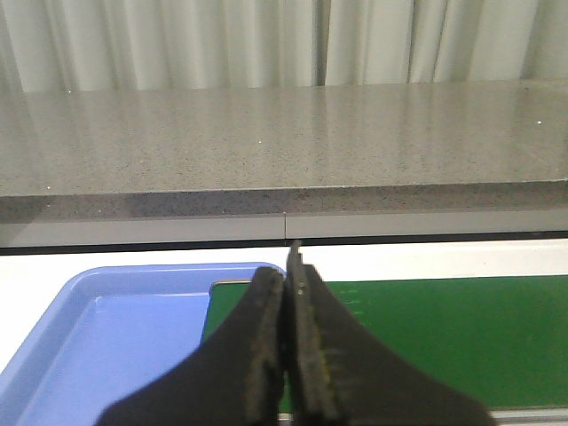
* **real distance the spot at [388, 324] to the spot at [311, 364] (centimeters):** 33
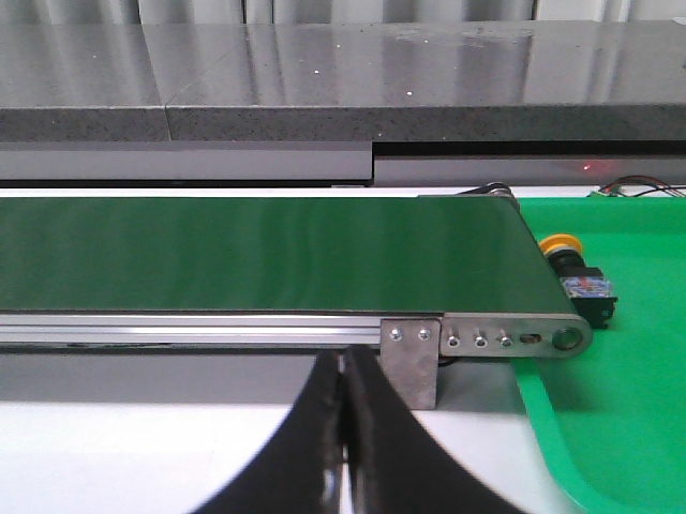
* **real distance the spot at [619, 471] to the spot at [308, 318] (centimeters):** 18
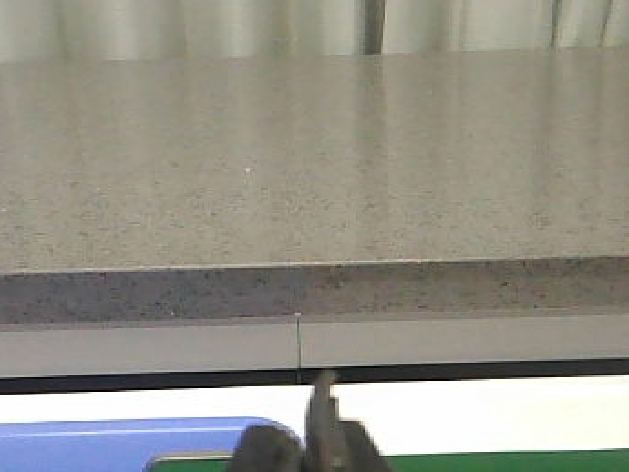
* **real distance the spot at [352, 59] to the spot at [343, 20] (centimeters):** 5
